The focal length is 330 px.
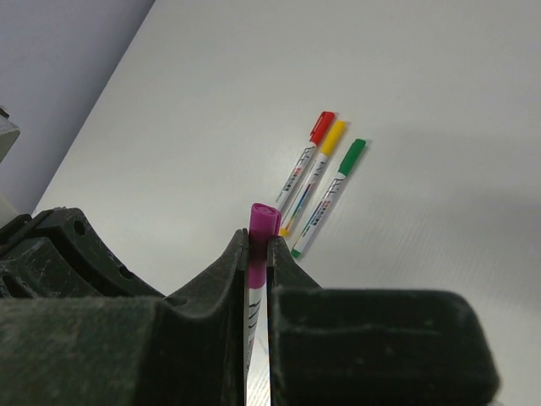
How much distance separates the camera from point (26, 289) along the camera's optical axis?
123mm

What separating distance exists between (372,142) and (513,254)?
16.1cm

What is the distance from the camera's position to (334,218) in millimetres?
341

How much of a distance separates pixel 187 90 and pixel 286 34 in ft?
0.58

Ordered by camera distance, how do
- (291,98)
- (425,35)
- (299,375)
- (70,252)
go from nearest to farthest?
(299,375)
(70,252)
(425,35)
(291,98)

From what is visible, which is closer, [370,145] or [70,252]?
[70,252]

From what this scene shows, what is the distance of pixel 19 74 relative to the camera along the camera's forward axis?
580 mm

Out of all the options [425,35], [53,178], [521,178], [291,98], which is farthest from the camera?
[53,178]

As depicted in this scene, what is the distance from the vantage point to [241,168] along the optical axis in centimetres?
41.7

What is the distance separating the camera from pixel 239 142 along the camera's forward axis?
0.43 metres

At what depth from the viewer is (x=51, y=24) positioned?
592mm

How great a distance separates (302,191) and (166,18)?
1.577ft

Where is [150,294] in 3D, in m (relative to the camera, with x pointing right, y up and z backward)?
(-0.068, -0.050, -0.177)

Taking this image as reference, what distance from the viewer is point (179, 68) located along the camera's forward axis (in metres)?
0.55

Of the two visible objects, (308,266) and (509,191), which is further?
(308,266)

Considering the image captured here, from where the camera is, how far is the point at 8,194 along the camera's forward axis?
2.040 ft

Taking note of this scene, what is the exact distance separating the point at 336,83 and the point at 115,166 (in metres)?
0.38

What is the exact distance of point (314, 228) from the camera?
1.122 ft

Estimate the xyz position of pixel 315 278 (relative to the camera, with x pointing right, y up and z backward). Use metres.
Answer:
(0.038, -0.077, -0.330)

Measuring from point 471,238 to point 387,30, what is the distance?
25.6cm

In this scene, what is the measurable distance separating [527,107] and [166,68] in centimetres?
51.1

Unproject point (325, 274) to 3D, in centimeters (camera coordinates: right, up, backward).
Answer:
(4.8, -7.3, -32.7)

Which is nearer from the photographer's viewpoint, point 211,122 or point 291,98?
point 291,98
